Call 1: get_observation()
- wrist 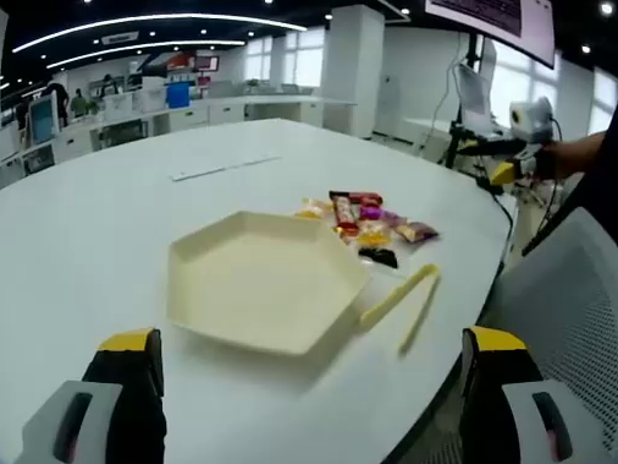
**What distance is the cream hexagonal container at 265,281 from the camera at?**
27.8 cm

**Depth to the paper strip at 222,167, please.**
59.3 cm

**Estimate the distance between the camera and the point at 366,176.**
61.3 cm

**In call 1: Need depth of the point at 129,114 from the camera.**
173.1 cm

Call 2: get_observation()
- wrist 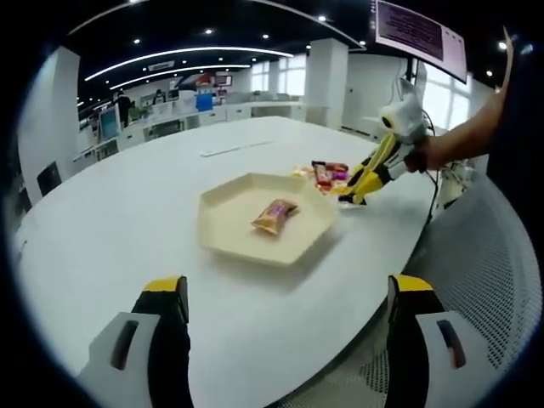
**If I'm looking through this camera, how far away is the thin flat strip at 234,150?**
58.0 cm

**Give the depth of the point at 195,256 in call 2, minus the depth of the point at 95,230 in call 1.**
-10.6 cm

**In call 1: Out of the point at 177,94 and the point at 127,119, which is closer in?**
the point at 127,119

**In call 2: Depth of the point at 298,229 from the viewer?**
26.7 cm

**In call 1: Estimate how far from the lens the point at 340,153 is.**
76.4 cm

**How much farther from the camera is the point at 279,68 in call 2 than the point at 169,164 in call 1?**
432.4 cm

